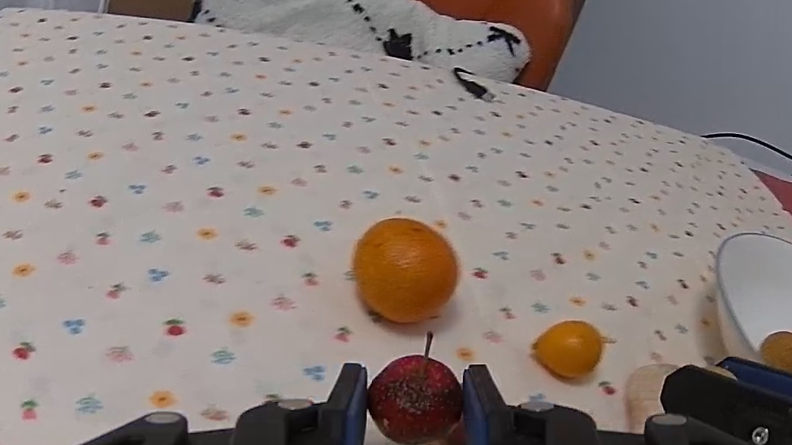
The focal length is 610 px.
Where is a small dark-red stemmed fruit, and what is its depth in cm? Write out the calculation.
Pixel: (417, 399)
Opposite edges: (379, 428), (452, 372)
Span in pixels = √((452 − 379)² + (428 − 372)²) = 92 px
Real span ≈ 2.3 cm
Distance from the camera = focal length × real span ÷ span in pixels = 610 × 2.3 ÷ 92 = 15.2 cm
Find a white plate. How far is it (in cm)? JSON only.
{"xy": [773, 285], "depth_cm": 33.5}
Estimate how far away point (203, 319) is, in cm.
21.0
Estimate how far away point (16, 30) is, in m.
0.340
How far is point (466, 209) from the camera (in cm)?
32.9
